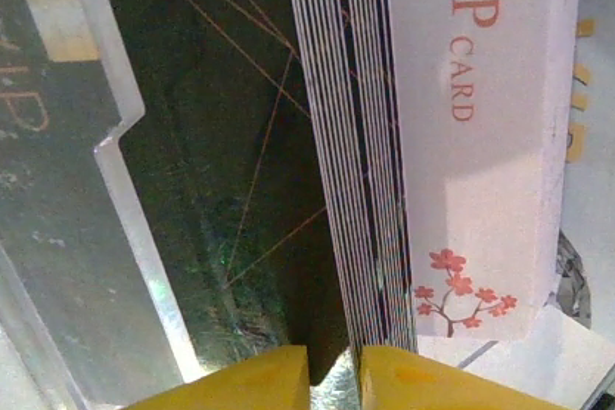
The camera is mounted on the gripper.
After rotating the image 360 degrees, does the white card printed VIP near 472,42 appear to the left of the dark card near 208,130?
No.

Is less or more of the white card printed VIP near 472,42 found on the photo's left half than on its right half?
Less.

When a scanner sweeps this picture from top to bottom, does it reach the white card printed VIP near 472,42 later than the dark card near 208,130?
No.

Of left or right, which half of the picture lacks the dark card near 208,130?
Right.

